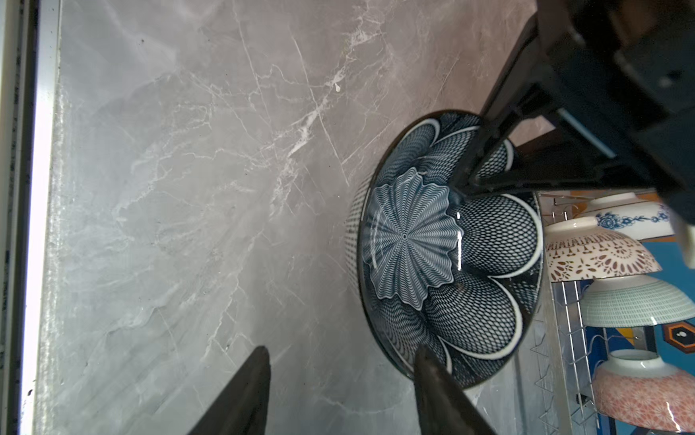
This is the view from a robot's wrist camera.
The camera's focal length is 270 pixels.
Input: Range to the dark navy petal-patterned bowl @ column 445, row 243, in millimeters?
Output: 166 millimeters
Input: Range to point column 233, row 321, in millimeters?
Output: 199 millimeters
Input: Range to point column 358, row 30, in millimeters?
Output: 277 millimeters
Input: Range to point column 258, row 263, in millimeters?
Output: 211 millimeters
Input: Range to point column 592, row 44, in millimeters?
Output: 78 millimeters
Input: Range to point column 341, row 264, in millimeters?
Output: 249 millimeters
